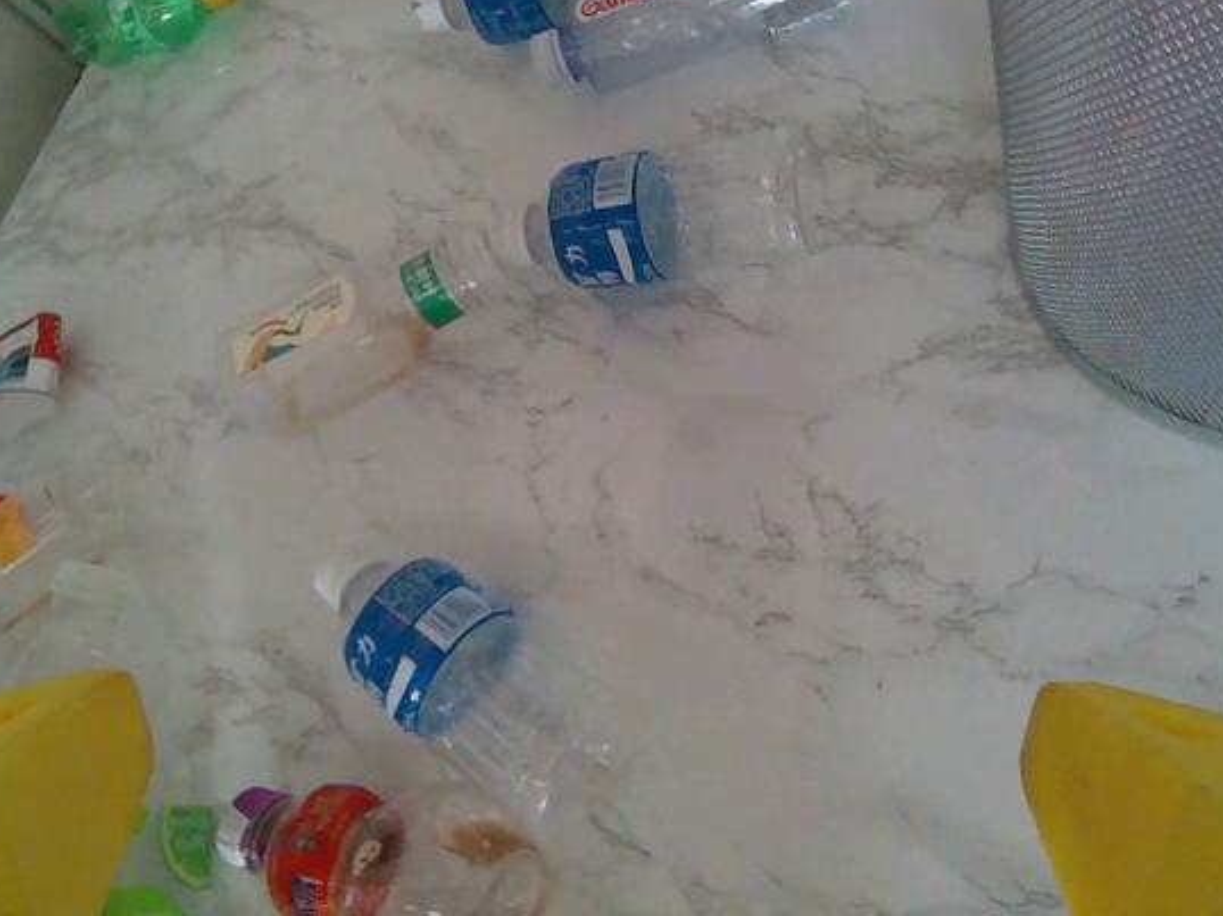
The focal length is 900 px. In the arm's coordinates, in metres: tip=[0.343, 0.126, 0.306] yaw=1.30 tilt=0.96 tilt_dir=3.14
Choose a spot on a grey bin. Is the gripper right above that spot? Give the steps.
Grey bin: pixel (1162, 123)
Where the gripper would land: (871, 811)
Gap right in the image ≈ 0.107 m
Gap up in the image ≈ 0.144 m
Image right, in the arm's axes = (cos(yaw), sin(yaw)) = (cos(1.30), sin(1.30)) = (0.267, 0.964)
Image up, in the arm's axes = (-sin(yaw), cos(yaw)) = (-0.964, 0.267)
Move = gap right × image right + gap up × image up = 0.107 × (0.267, 0.964) + 0.144 × (-0.964, 0.267) = (-0.110, 0.142) m
Target = tip + move = (0.343, 0.126) + (-0.110, 0.142) = (0.233, 0.268) m
Length of the move = √((-0.110)² + 0.142²) = 0.180 m
Lined up (within 0.02 m)? 0.180 ≥ 0.02, so no
